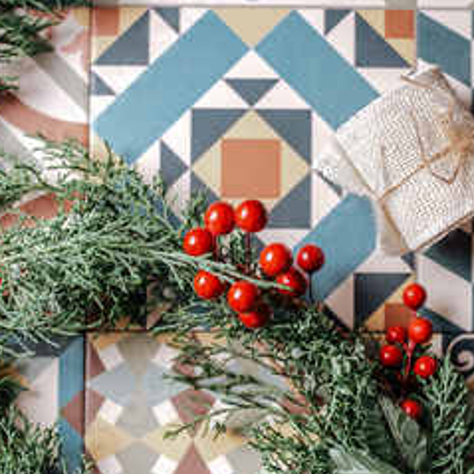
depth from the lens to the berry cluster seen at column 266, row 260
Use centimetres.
53.1

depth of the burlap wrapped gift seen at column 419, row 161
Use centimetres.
56.6

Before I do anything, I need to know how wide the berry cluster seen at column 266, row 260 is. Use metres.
0.063

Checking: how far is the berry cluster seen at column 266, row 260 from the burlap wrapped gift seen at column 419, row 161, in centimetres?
10.6

